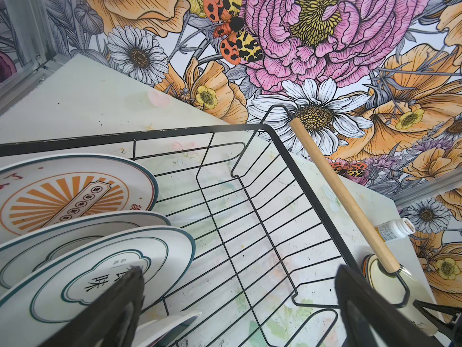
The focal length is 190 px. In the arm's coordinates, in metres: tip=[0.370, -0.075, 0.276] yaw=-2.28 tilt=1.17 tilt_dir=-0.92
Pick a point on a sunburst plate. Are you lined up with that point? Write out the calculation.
Sunburst plate: at (60, 198)
Spot straight below the gripper: (158, 313)
Offset right in the image: about -0.135 m
Offset up in the image: about 0.087 m
Image right, in the arm's axes = (cos(yaw), sin(yaw)) = (cos(-2.28), sin(-2.28)) = (-0.651, -0.759)
Image up, in the arm's axes = (-sin(yaw), cos(yaw)) = (0.759, -0.651)
Move = offset right * image right + offset up * image up = -0.135 * (-0.651, -0.759) + 0.087 * (0.759, -0.651) = (0.154, 0.046) m
New position = tip + move = (0.370, -0.075) + (0.154, 0.046) = (0.524, -0.029) m
Length of the move = sqrt(0.154^2 + 0.046^2) = 0.161 m
Lined up (within 0.02 m)? 0.161 >= 0.02, so no
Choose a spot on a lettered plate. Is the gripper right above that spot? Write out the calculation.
Lettered plate: at (99, 270)
Spot straight below the gripper: (158, 313)
Offset right in the image: about -0.076 m
Offset up in the image: about 0.026 m
Image right, in the arm's axes = (cos(yaw), sin(yaw)) = (cos(-2.28), sin(-2.28)) = (-0.651, -0.759)
Image up, in the arm's axes = (-sin(yaw), cos(yaw)) = (0.759, -0.651)
Move = offset right * image right + offset up * image up = -0.076 * (-0.651, -0.759) + 0.026 * (0.759, -0.651) = (0.069, 0.041) m
New position = tip + move = (0.370, -0.075) + (0.069, 0.041) = (0.439, -0.034) m
Length of the move = sqrt(0.069^2 + 0.041^2) = 0.080 m
Lined up (within 0.02 m)? 0.080 >= 0.02, so no
